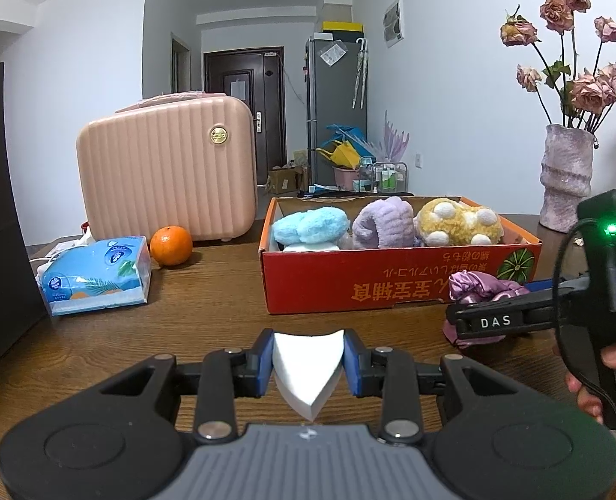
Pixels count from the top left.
Check: the white wedge-shaped sponge at x=308, y=367 nearer than 3 inches to camera? No
Depth reading at the pink suitcase at x=165, y=168? The camera is 17.8 inches from the pink suitcase at x=165, y=168.
Work out how far the tissue pack at x=95, y=275 is from the camera's viewpoint. 12.3 inches.
Distance from the white wedge-shaped sponge at x=308, y=367 to the wooden table at x=209, y=309? Estimated: 9.4 inches.
